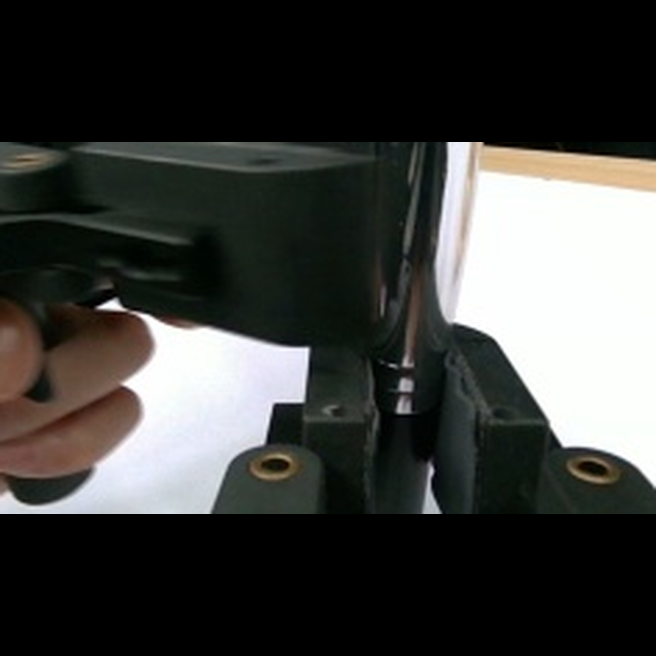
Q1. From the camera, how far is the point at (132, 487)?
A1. approximately 295 millimetres

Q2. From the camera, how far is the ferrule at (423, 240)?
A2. approximately 69 millimetres

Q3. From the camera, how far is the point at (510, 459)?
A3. approximately 73 millimetres

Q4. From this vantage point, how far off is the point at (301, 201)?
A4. approximately 65 millimetres

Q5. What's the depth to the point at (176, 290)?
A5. approximately 78 millimetres

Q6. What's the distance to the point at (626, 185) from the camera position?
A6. approximately 468 millimetres

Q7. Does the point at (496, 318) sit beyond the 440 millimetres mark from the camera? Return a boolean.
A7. false

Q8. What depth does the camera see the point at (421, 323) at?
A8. approximately 75 millimetres

